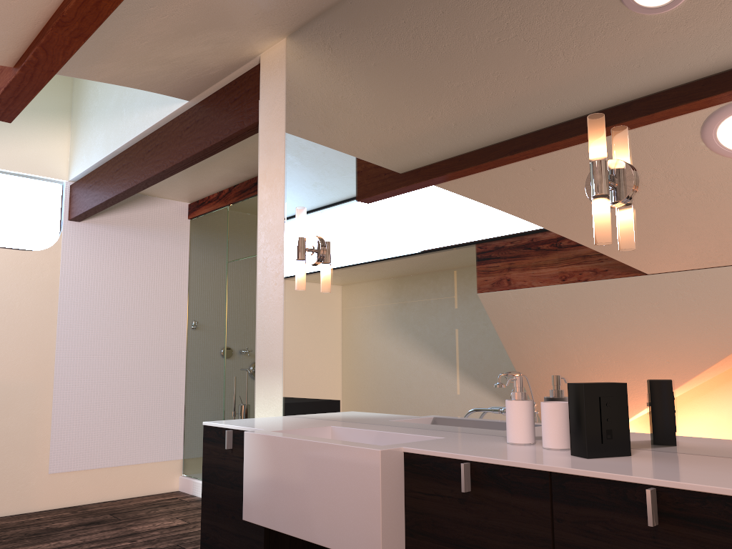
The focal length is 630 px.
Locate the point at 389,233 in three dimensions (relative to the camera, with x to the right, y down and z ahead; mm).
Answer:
(84, -232, 2211)

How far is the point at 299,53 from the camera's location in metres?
2.76

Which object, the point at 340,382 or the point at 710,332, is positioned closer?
the point at 710,332

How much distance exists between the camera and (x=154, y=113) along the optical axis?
388 centimetres

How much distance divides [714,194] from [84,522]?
4367 mm

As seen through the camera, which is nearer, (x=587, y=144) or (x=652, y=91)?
(x=652, y=91)

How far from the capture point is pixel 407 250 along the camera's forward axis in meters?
2.14

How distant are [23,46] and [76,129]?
10.6 ft

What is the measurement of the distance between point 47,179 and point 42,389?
5.33 feet

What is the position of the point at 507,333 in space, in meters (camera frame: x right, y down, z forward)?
(0.41, 0.10, 1.81)

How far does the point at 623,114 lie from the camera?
5.31ft

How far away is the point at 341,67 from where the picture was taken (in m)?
2.52

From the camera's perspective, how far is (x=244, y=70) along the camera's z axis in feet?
10.4

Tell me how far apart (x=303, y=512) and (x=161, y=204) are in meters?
4.35

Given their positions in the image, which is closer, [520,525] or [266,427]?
[520,525]

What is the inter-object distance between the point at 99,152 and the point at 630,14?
12.9ft

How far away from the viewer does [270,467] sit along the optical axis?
188 centimetres

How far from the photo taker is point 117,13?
2.02 m

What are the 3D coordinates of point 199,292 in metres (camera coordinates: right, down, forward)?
(-1.43, -0.07, 5.44)

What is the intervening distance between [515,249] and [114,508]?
13.5ft

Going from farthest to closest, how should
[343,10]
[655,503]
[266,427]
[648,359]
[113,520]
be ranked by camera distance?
[113,520] → [343,10] → [266,427] → [648,359] → [655,503]

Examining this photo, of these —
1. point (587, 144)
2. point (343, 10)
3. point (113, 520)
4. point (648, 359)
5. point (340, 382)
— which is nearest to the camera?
point (648, 359)

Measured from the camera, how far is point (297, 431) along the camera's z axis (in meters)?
2.06
